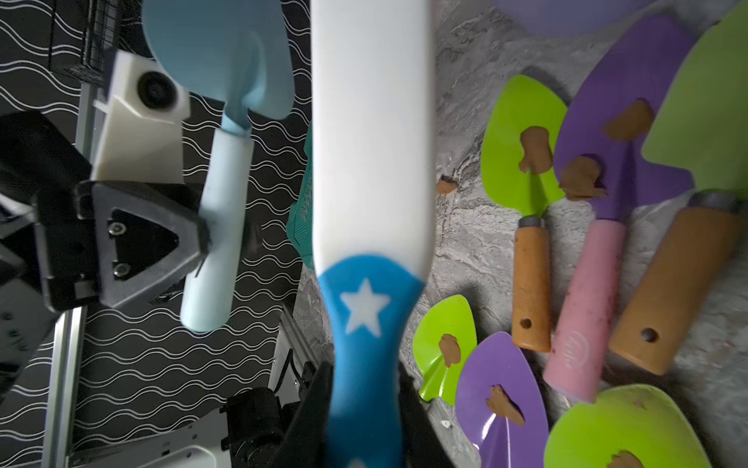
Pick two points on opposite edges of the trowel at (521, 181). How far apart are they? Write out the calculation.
True span ≈ 19.3 cm
Edge pixels: (517, 345), (525, 76)
Apparent span = √((525 − 517)² + (345 − 76)²) = 269 px
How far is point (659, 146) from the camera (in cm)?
14.5
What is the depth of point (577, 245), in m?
0.183
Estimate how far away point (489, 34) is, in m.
0.263
